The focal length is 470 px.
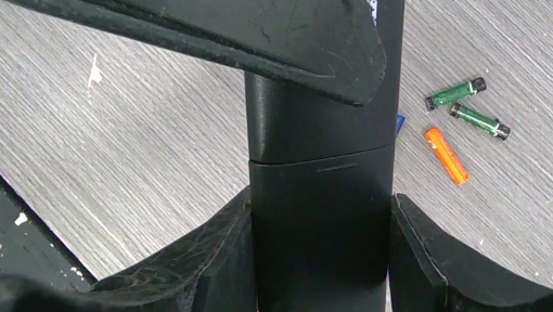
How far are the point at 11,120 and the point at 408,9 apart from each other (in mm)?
299

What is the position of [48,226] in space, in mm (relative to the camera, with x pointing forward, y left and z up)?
(361, 163, -51)

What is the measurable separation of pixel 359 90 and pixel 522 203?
265 millimetres

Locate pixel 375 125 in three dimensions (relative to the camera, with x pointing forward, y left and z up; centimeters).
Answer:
(11.6, -2.5, 0.8)

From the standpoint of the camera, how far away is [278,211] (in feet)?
0.38

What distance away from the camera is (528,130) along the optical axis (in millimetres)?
313

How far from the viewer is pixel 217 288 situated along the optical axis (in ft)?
0.26

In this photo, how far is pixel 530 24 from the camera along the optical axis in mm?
315

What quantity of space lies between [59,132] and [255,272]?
0.29m

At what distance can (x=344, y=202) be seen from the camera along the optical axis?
0.12 m

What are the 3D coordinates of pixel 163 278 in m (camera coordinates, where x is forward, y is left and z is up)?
(0.080, 0.018, -0.020)

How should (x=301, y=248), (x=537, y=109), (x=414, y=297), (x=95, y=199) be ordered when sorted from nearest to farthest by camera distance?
(x=414, y=297) < (x=301, y=248) < (x=537, y=109) < (x=95, y=199)

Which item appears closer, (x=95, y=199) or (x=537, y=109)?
(x=537, y=109)

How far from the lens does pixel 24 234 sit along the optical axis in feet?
1.17

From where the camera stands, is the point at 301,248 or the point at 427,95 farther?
the point at 427,95

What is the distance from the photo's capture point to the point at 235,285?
0.09 m

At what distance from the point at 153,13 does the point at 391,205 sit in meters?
0.08

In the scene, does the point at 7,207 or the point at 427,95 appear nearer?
the point at 427,95

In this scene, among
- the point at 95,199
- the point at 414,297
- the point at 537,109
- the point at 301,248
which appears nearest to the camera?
the point at 414,297

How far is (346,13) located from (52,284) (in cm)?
33.2

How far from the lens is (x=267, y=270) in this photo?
120 mm

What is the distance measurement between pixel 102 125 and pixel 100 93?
0.90 inches

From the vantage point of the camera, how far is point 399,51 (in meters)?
0.11
